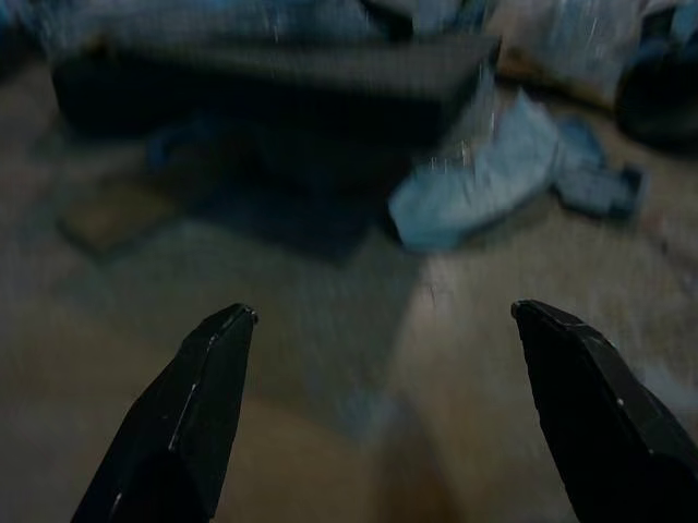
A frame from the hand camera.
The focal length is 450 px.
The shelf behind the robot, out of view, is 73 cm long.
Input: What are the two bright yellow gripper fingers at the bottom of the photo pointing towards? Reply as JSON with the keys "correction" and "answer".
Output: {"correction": "The gripper fingers are black, not bright yellow.", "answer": "They point forward, towards the clutter at the top of the photo."}
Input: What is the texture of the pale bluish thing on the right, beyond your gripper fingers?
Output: Crumpled and creased
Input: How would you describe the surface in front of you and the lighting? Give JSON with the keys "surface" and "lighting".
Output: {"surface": "a flat, brownish surface with blurry patches", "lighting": "dim"}
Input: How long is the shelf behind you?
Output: 73 cm
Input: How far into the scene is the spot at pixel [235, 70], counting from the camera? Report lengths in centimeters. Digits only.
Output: 15.9
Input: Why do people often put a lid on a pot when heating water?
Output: A lid keeps the heat in, so the water boils sooner.
